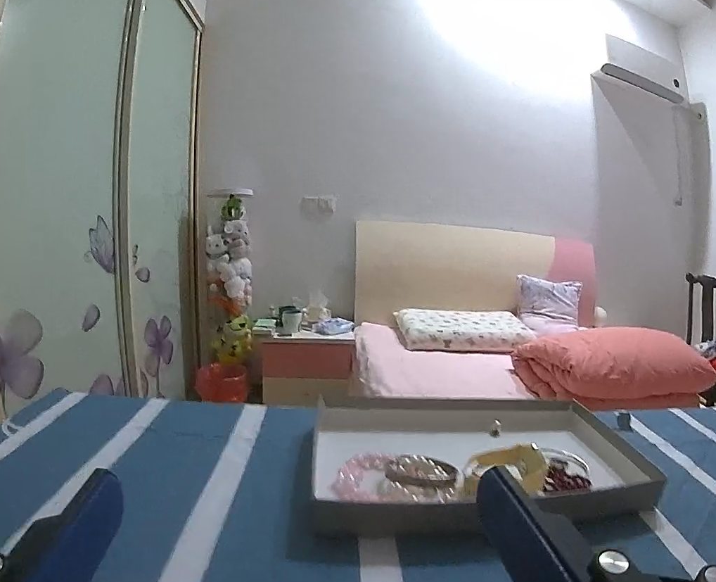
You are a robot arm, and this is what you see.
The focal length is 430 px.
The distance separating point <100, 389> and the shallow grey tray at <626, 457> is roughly one hundred forty-nine centimetres.
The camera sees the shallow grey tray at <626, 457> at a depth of thirty-six centimetres.
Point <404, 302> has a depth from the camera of two hundred thirty-four centimetres.
